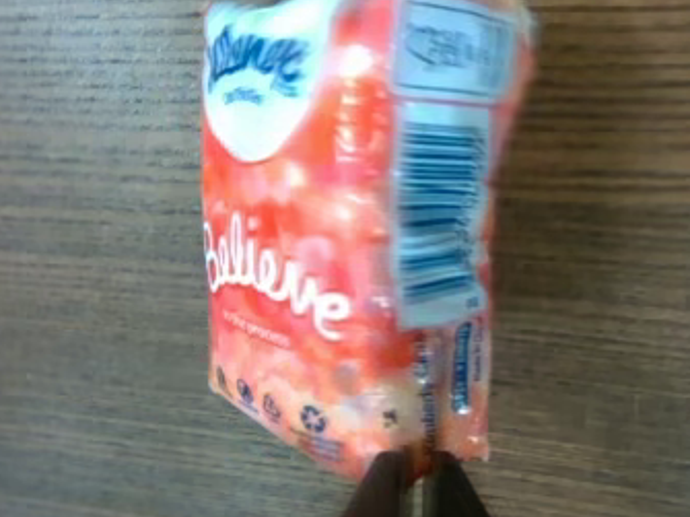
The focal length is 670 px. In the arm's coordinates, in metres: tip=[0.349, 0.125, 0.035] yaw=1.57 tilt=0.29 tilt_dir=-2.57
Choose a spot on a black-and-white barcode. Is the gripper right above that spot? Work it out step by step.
Black-and-white barcode: at (443, 128)
Spot straight below the gripper: (416, 476)
Error right in the picture ≈ 0.003 m
Error up in the picture ≈ 0.050 m
Picture right, in the arm's axes = (cos(yaw), sin(yaw)) = (cos(1.57), sin(1.57)) = (0.001, 1.000)
Picture up, in the arm's axes = (-sin(yaw), cos(yaw)) = (-1.000, 0.001)
Move = error right · picture right + error up · picture up = 0.003 · (0.001, 1.000) + 0.050 · (-1.000, 0.001) = (-0.050, 0.003) m
New position = tip + move = (0.349, 0.125) + (-0.050, 0.003) = (0.299, 0.128) m
Length of the move = √((-0.050)² + 0.003²) = 0.050 m
Lined up (within 0.02 m)? 0.050 ≥ 0.02, so no
